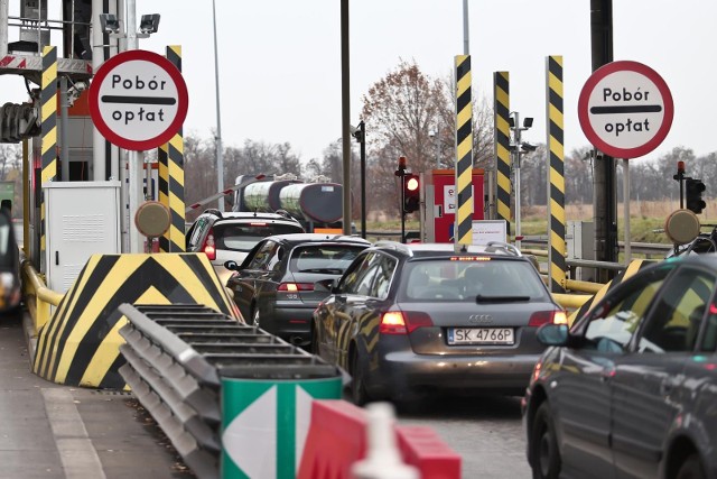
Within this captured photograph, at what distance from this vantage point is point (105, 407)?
40.4ft

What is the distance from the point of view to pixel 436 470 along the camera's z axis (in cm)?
474

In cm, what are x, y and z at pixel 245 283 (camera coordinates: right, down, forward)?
(-145, 56, 1964)

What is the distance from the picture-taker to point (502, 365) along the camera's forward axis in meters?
12.2

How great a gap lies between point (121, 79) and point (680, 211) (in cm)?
516

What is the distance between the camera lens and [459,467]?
4.81 metres

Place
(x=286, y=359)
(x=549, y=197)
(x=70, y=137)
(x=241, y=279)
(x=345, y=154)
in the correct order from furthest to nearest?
(x=345, y=154)
(x=70, y=137)
(x=241, y=279)
(x=549, y=197)
(x=286, y=359)

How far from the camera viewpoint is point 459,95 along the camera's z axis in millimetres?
18078

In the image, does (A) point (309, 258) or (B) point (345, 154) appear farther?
(B) point (345, 154)

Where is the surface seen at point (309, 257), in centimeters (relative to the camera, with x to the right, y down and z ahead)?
(-59, 22, 1834)

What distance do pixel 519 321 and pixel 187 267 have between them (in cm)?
319

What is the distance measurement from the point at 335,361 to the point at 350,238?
5159 millimetres

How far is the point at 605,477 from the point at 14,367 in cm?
921

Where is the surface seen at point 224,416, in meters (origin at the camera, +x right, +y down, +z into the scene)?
(-0.65, 0.86, 7.41)

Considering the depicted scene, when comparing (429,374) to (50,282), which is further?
(50,282)

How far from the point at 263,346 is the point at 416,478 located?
4571 millimetres

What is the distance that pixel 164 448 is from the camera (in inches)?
408

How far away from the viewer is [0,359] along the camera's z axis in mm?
16312

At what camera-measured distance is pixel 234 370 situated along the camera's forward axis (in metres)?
7.58

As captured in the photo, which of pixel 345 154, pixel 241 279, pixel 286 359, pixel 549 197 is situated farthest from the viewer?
pixel 345 154

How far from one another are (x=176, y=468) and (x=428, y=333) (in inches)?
129

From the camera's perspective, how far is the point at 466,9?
4525 cm
